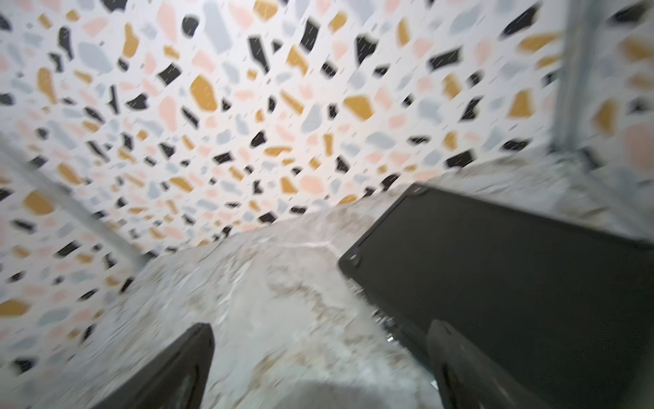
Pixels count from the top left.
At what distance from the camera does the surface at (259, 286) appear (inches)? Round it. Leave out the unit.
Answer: 19
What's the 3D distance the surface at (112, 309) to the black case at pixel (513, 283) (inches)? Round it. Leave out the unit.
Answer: 36
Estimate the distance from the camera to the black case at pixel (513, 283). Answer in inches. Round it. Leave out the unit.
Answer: 9
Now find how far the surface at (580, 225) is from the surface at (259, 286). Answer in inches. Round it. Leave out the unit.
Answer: 19
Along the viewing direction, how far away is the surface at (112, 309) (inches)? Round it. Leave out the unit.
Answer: 26
